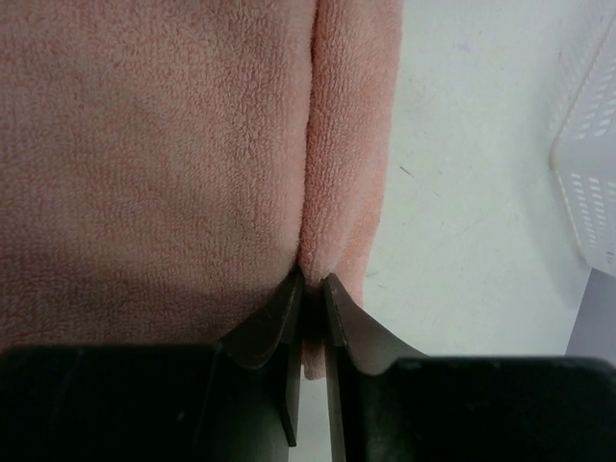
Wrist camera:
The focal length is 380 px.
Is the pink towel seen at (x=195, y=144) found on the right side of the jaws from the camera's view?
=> no
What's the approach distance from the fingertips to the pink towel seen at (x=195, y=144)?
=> Still 18 mm.
